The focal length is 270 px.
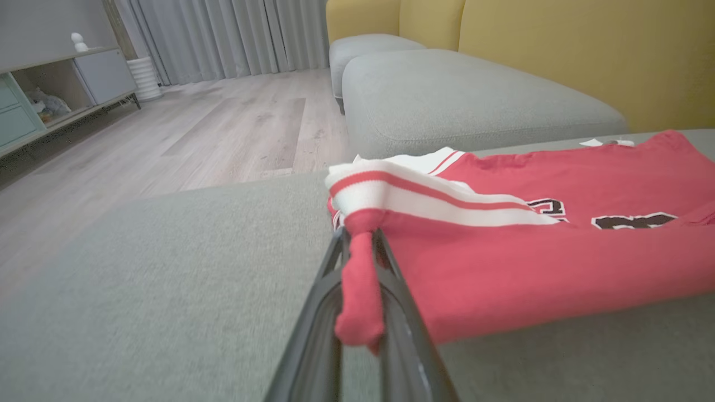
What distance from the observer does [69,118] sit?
1577 millimetres

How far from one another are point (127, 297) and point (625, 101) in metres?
0.919

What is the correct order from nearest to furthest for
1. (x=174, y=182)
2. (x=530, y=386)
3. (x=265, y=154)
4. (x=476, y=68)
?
(x=530, y=386) < (x=476, y=68) < (x=174, y=182) < (x=265, y=154)

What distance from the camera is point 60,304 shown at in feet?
0.679

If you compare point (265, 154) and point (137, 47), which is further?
point (137, 47)

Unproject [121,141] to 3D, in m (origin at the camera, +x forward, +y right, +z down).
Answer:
(1.641, -1.465, -0.441)

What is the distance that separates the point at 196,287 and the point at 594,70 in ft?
3.047

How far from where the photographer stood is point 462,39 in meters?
1.303

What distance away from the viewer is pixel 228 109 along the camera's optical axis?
2.003 metres

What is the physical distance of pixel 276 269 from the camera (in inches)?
8.14

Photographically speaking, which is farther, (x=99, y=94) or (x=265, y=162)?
(x=99, y=94)

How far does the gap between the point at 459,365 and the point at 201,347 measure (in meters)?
0.149

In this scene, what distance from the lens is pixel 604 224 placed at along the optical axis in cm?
19.9

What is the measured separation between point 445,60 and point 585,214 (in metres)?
0.975

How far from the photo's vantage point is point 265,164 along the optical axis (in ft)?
3.989

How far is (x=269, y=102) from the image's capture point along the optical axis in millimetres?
2074

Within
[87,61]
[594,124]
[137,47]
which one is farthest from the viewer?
[137,47]

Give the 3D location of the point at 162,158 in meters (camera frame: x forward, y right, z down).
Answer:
(1.365, -0.994, -0.274)

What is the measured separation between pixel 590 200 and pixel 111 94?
279.8 cm

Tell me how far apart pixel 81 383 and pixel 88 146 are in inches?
85.32

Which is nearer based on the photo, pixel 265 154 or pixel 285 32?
pixel 265 154

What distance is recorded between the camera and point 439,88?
64.8 centimetres

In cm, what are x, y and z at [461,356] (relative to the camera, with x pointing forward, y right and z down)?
(14.4, 5.6, 7.8)
